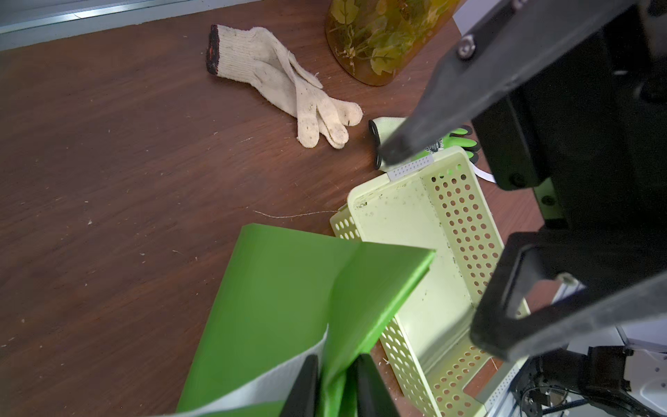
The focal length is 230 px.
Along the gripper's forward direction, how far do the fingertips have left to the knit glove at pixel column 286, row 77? 30.6 centimeters.
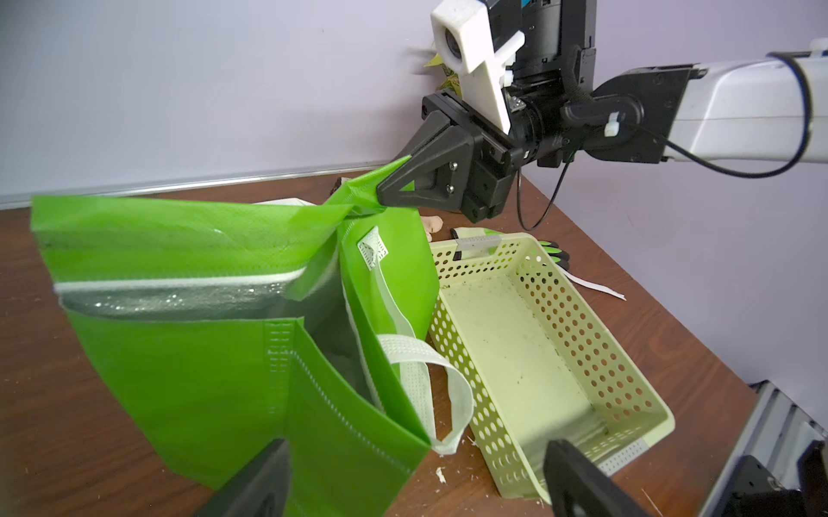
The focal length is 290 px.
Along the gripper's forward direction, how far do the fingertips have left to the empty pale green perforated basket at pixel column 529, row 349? 27.9 centimeters.
